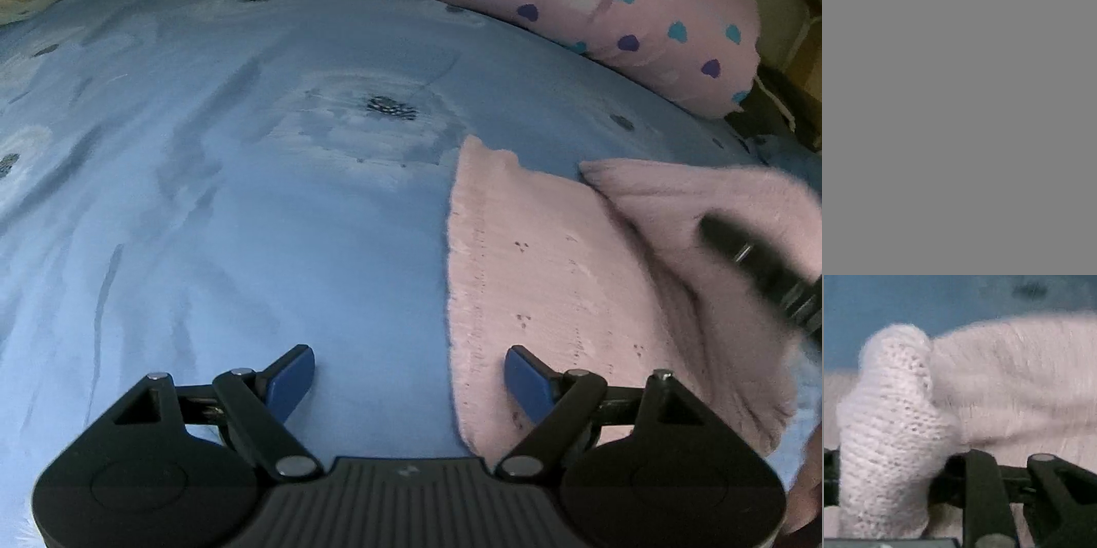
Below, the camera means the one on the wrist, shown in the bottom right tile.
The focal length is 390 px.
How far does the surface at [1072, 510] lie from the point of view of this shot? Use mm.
72 millimeters
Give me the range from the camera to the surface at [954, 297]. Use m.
0.465 meters
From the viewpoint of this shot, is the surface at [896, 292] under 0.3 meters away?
no
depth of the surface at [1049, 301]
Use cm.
47.1 centimeters
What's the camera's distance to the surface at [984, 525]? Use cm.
7.0 centimeters
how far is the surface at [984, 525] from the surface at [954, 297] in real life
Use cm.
42.7 centimeters
